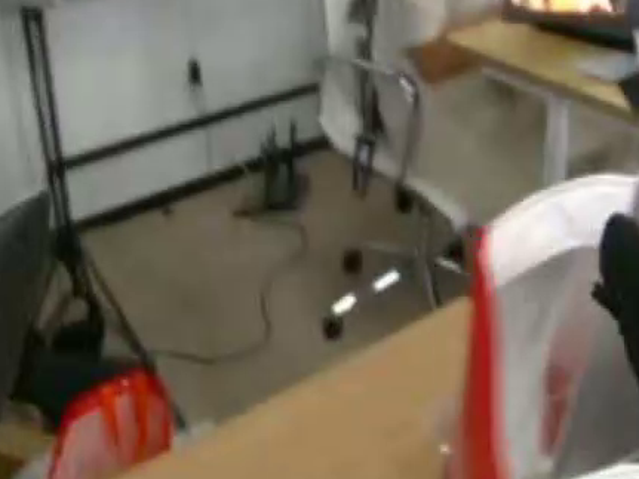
Is the camera closer to pixel x=386, y=146 than to pixel x=119, y=150? Write 1 for yes and 0 for no. 1
Is the camera closer to pixel x=307, y=448 than to pixel x=11, y=180? Write 1 for yes and 0 for no. 1
Distance of pixel x=366, y=223 from the lens? Approx. 3.0 m
What is the distance between the camera and pixel x=297, y=11? Approx. 3.2 m
Work out how far pixel x=251, y=120 is from the camera's viewpoint. Approx. 3.2 m
what's the real distance pixel x=307, y=448 to pixel x=251, y=120 Approx. 2.6 m
How far is it from pixel x=386, y=146 over to pixel x=297, y=11? Approx. 1.3 m
Distance from pixel x=11, y=180 to pixel x=366, y=223? Approx. 1.4 m
